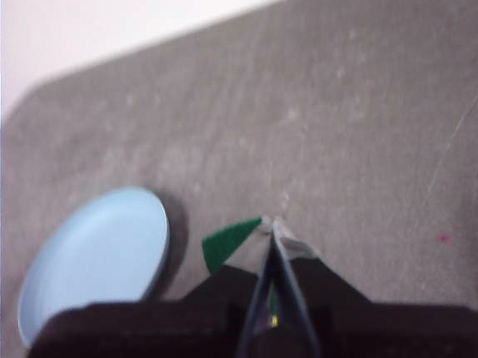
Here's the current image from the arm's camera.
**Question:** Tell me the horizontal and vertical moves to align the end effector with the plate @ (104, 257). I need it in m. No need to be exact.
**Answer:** Shift 0.21 m left and 0.21 m down.

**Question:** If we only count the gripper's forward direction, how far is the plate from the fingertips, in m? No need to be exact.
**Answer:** About 0.27 m.

